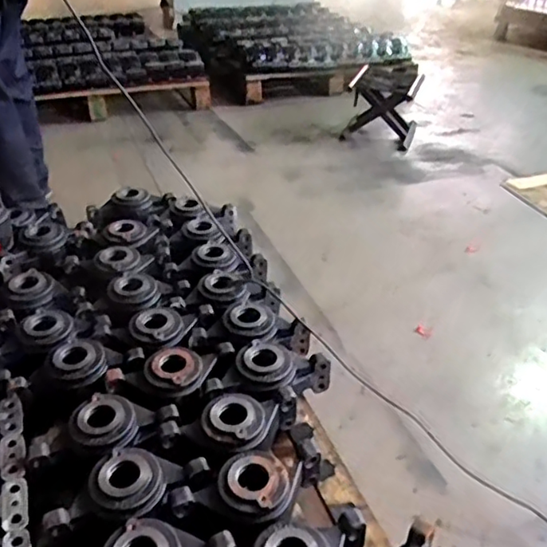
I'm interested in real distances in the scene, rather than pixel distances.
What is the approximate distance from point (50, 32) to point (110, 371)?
6.716 ft

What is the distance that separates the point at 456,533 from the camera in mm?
978

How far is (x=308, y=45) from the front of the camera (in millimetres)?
2453

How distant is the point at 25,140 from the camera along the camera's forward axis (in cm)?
149.4

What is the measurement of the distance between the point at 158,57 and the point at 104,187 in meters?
0.759

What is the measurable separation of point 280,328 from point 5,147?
849 mm

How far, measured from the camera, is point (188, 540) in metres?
0.762

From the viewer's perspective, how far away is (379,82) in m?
2.103

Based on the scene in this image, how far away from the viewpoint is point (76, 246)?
1.307m

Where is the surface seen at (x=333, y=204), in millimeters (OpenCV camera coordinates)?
(191, -219, 1829)

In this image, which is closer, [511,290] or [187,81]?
[511,290]

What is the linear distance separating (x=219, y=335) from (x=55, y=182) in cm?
103.2

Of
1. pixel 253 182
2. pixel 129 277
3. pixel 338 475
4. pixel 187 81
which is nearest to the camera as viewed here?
pixel 338 475

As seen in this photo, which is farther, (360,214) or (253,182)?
(253,182)

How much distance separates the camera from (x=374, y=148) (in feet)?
7.067

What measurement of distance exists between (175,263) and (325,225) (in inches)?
23.66

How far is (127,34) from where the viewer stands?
2647 mm

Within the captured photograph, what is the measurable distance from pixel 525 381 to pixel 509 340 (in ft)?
0.443

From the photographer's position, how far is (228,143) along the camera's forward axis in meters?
2.166

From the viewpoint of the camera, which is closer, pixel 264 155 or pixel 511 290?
pixel 511 290

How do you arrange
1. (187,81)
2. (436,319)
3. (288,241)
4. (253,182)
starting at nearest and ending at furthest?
(436,319) < (288,241) < (253,182) < (187,81)

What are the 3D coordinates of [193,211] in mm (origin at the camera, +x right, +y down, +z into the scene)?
(-193, -149, 1389)

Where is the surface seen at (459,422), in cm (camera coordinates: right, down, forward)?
(36.7, 29.3, 113.8)
